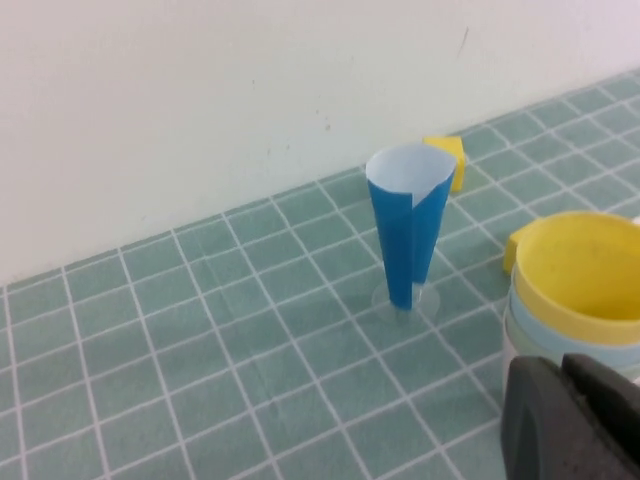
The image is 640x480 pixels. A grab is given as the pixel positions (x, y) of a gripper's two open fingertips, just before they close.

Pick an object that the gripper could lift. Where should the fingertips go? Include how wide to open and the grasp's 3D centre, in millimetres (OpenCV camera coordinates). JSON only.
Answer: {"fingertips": [[352, 200], [471, 201]], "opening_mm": 79, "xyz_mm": [59, -30, 409]}

